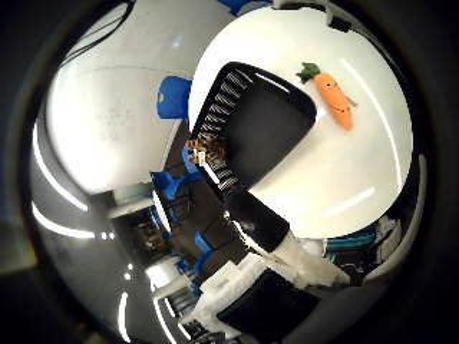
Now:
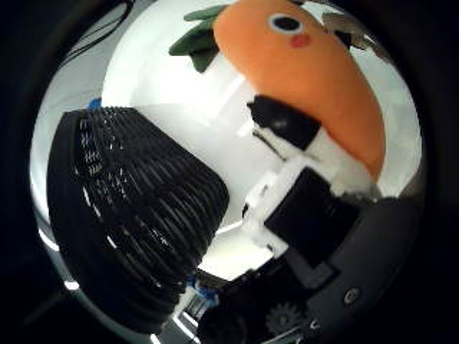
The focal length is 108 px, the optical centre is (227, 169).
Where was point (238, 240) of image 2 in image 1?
[307, 155]
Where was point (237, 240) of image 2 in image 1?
[306, 156]
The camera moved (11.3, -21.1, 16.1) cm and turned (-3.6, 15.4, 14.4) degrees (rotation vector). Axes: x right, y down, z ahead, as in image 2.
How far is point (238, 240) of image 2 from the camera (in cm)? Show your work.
In image 1: (307, 155)
Lens distortion: too large to triangulate
Depth by eye ≈ 14.7 cm
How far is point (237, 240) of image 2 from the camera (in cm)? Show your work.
In image 1: (306, 156)
Lens distortion: too large to triangulate
Depth by eye ≈ 14.8 cm
